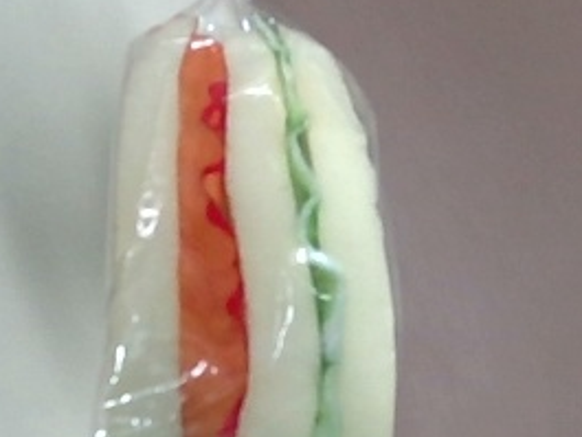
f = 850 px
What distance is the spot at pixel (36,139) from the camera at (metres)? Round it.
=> 0.44 m
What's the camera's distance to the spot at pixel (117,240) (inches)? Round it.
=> 7 in
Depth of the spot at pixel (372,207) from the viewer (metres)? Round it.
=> 0.17 m
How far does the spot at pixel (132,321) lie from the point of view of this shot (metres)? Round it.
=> 0.16 m
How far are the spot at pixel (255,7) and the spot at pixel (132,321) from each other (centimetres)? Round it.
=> 32 cm
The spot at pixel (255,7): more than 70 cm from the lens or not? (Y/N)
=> N
